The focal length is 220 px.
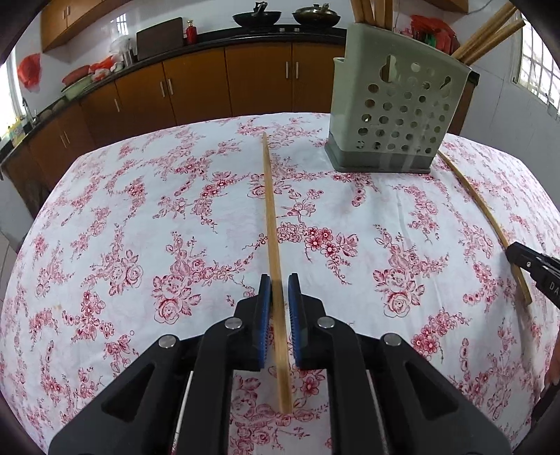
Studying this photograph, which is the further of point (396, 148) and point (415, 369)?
point (396, 148)

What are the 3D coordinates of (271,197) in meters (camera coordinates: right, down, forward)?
(-0.007, -0.024, 0.176)

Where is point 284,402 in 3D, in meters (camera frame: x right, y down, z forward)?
(0.003, 0.090, 0.085)

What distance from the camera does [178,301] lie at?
121mm

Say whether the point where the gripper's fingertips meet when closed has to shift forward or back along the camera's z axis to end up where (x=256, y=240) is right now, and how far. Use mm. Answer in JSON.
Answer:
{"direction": "forward", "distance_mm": 21}

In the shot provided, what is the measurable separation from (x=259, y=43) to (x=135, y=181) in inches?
45.61

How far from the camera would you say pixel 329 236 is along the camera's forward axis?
0.15m

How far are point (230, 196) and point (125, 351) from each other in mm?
148

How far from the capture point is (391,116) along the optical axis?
0.509 feet

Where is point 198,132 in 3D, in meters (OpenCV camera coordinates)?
(-0.108, -0.127, 0.256)

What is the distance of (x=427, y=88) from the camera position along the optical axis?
0.13m

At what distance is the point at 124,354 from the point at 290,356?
0.11m

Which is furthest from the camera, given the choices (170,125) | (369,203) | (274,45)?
(170,125)

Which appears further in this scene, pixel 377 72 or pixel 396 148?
pixel 396 148

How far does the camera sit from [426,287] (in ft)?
0.40

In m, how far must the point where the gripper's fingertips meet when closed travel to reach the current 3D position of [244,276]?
0.02

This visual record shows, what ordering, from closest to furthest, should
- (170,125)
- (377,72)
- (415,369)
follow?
(415,369), (377,72), (170,125)

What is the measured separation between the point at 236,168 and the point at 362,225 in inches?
5.09

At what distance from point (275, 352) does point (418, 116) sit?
22.3 cm

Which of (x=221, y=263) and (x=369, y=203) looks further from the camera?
(x=369, y=203)

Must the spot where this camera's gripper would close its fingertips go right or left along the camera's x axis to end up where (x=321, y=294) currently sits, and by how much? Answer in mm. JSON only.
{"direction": "right", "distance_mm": 26}

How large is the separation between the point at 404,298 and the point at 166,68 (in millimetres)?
1437

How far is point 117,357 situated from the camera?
9.1 centimetres

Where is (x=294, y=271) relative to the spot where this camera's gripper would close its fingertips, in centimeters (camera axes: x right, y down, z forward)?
(1.0, -0.7, 0.5)

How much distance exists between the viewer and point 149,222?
16.4cm

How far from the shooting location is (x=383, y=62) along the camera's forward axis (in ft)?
0.37

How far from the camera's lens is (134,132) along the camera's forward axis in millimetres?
1149
